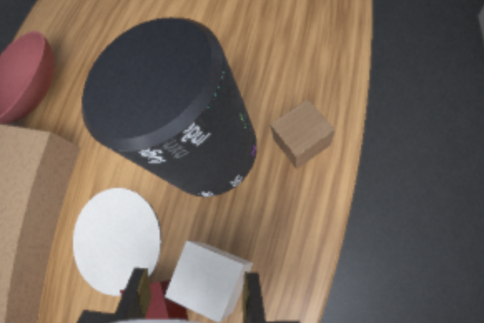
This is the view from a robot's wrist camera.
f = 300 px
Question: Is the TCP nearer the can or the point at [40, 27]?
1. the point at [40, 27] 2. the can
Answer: 2

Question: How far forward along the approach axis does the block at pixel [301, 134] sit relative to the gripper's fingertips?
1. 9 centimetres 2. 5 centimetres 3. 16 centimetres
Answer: 1

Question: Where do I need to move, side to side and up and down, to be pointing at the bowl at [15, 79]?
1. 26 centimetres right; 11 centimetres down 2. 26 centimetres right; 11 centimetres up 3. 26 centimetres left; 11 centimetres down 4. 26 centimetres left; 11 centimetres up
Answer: 4

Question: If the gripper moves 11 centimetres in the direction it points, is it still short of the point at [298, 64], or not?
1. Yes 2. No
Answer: 1

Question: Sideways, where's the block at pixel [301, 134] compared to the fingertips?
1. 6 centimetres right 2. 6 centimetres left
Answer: 1

